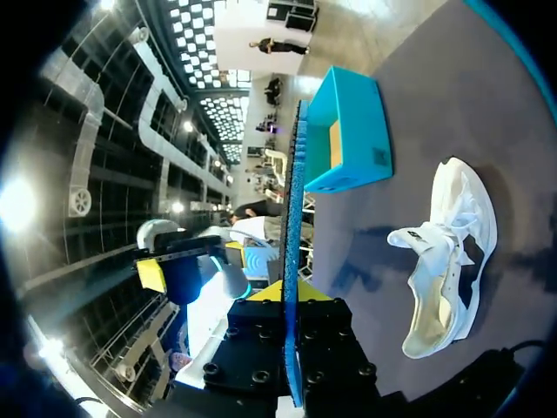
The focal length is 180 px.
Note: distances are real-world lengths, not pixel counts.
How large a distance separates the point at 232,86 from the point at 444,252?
781.3cm

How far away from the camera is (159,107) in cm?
402.9

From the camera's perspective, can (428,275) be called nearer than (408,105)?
Yes

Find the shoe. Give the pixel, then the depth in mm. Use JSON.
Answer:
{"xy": [444, 261], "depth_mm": 139}

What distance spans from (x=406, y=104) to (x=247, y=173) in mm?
7120

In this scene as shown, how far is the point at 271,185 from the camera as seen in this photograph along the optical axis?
20.077 feet

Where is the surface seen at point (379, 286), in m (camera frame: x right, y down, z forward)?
(0.227, 0.185, 0.407)

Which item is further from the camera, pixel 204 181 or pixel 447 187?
pixel 204 181

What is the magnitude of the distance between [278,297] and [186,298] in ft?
0.657

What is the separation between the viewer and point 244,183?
7.060 meters

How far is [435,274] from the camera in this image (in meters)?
0.131

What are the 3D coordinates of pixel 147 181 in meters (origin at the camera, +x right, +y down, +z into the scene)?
(-4.547, -1.036, 4.443)

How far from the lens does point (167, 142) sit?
5.071 metres

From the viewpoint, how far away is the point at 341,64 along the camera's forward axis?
1.907 meters

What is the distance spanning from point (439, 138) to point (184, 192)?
7917mm

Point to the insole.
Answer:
[292,219]

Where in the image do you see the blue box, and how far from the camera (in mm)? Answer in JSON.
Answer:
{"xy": [352, 130], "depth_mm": 353}

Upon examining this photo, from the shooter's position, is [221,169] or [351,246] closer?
[351,246]

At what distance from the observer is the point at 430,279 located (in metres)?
0.177

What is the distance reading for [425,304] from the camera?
18.2 centimetres
